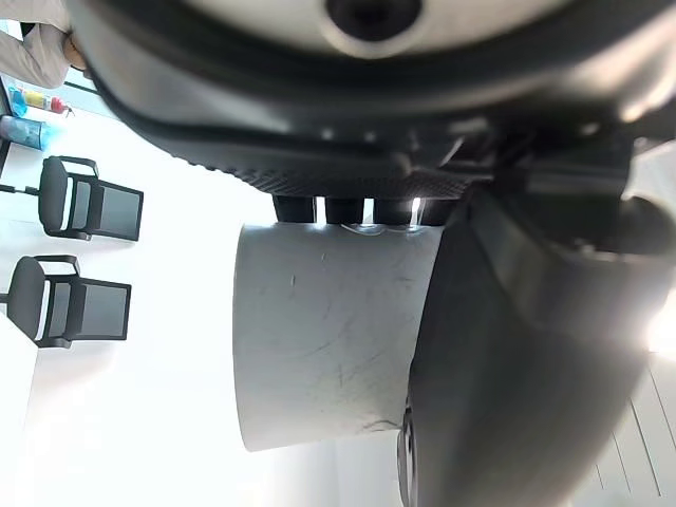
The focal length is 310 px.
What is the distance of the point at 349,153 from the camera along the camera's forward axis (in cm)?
5.2

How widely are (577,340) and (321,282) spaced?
60 mm

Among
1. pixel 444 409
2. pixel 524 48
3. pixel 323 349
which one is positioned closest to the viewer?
pixel 524 48

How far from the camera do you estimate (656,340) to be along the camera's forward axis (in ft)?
0.144

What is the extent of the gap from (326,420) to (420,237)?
60 millimetres

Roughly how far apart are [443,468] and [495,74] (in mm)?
71

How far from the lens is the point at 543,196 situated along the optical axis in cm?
4.8

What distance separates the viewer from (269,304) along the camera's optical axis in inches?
3.46

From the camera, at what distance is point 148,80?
4.5 centimetres

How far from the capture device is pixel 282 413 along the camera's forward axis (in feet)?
0.292

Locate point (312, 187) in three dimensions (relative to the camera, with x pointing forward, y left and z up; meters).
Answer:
(0.072, 0.009, 0.019)

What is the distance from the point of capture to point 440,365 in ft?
0.202

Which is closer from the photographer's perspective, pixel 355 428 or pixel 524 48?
pixel 524 48

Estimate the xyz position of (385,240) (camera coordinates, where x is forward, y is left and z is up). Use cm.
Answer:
(9.3, -1.0, 0.9)

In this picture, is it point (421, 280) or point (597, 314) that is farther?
point (421, 280)

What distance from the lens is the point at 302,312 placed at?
0.088 meters

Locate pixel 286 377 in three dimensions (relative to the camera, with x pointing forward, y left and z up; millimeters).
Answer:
(87, 18, -30)

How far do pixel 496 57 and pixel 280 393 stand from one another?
0.283ft

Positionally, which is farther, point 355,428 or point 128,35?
point 355,428

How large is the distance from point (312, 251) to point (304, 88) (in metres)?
0.052

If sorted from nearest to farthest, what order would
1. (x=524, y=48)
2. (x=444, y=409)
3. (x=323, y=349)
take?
(x=524, y=48), (x=444, y=409), (x=323, y=349)

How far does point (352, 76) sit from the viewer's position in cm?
4.3
